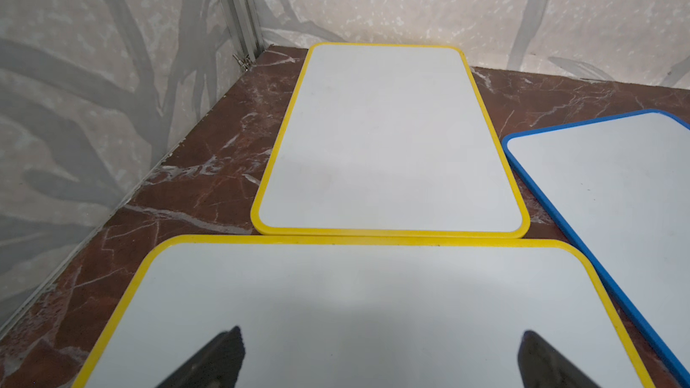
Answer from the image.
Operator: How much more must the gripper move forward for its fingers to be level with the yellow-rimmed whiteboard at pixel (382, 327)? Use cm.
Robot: 5.1 centimetres
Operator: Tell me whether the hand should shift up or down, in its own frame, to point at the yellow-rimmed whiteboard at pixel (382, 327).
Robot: down
